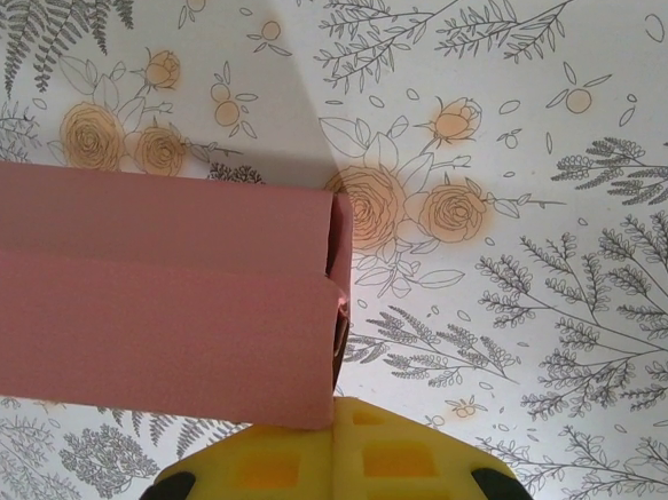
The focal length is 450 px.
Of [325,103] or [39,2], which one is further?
[39,2]

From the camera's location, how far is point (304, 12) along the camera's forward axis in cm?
19.3

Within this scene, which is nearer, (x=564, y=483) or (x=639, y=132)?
(x=639, y=132)

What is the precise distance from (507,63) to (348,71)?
0.065 m

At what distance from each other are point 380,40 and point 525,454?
0.205m

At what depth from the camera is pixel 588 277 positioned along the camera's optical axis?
0.192 m

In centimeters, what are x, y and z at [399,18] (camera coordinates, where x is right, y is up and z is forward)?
(2.7, 9.6, 18.5)

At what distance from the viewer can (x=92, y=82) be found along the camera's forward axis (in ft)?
0.738

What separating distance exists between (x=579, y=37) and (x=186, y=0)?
0.555ft

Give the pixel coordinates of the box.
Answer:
(140, 319)

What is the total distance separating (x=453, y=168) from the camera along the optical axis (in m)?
0.195

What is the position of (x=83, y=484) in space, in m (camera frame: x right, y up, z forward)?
(-0.171, -0.160, 0.298)

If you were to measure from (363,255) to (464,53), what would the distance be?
0.097 metres

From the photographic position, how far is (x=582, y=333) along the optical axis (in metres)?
0.198

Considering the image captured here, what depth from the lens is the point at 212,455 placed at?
0.069 meters

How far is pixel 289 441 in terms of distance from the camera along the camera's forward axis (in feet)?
0.241

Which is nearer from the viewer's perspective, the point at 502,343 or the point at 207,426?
the point at 502,343

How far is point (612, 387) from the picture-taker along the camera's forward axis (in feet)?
0.659
